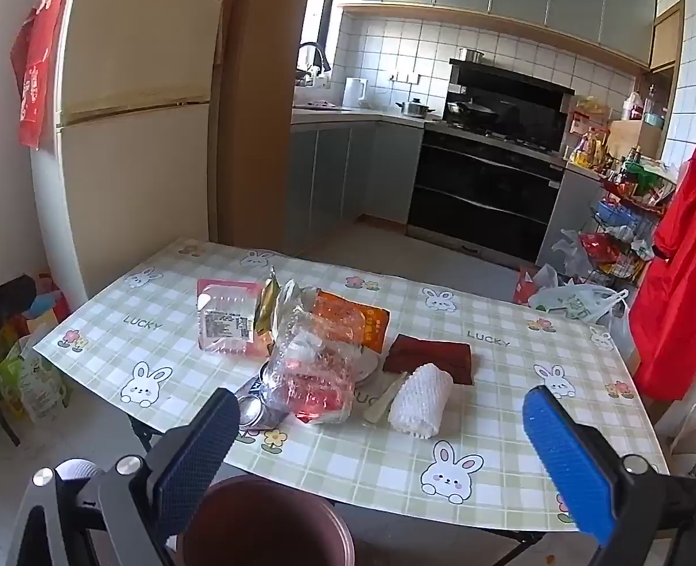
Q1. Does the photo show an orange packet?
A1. Yes

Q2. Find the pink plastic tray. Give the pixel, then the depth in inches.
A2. (227, 322), 20.7 in

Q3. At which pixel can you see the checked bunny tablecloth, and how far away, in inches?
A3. (497, 465), 16.6 in

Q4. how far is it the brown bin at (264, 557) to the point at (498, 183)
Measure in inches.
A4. Just about 86.1 in.

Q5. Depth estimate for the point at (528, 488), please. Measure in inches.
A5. Its depth is about 15.1 in.

